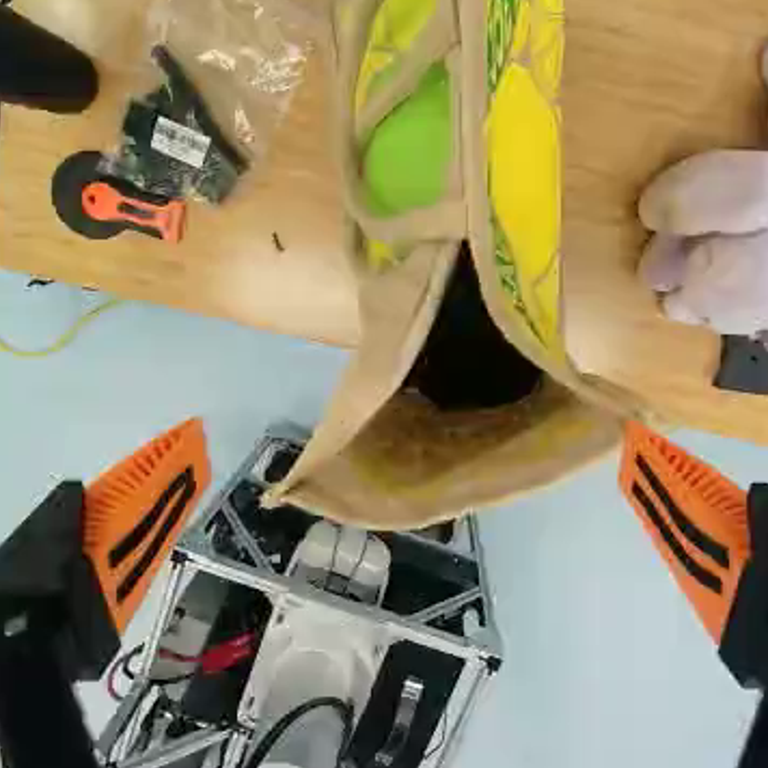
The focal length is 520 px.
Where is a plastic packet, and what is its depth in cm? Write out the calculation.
Position in the image: (227, 35)
Edge pixels: (148, 67), (285, 111)
Apparent size = √((285 - 148)² + (111 - 67)²) = 144 px
Real size ≈ 14.6 cm
Distance from the camera = focal length × real size / apparent size = 520 × 14.6 / 144 = 52.7 cm
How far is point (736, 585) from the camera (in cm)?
11.6
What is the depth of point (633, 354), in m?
0.578
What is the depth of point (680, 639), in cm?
144.0
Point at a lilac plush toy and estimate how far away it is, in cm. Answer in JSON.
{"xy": [764, 244], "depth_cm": 39.2}
